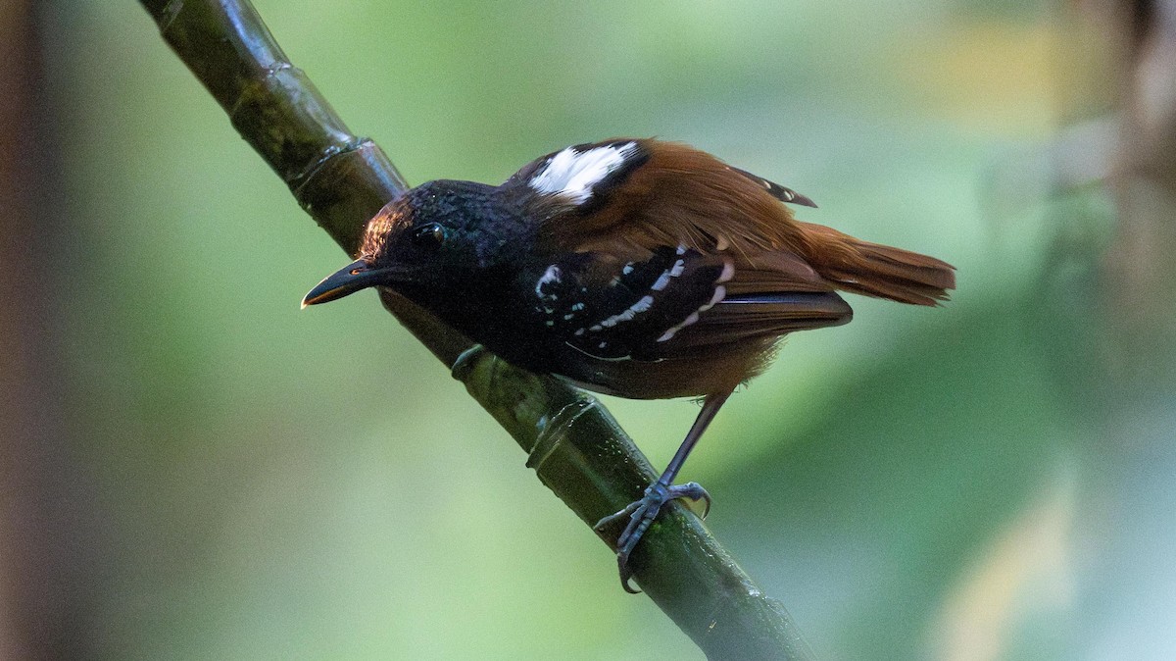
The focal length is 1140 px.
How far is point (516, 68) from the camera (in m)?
0.308
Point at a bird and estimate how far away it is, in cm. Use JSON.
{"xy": [627, 279], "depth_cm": 21.6}
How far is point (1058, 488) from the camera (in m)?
0.276
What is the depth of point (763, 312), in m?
0.225
